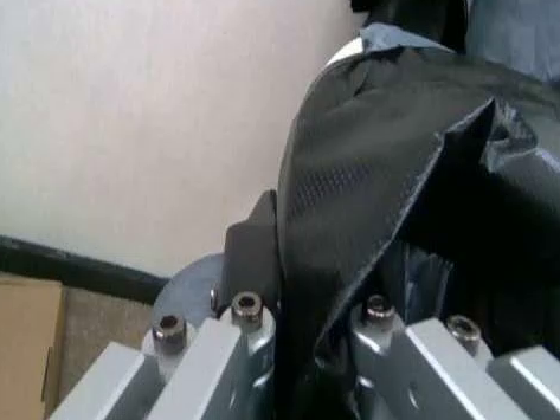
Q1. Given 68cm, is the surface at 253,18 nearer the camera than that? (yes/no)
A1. yes

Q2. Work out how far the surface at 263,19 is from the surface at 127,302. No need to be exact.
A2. About 36cm, straight-line.

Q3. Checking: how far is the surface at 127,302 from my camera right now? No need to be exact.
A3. It's about 54cm away.

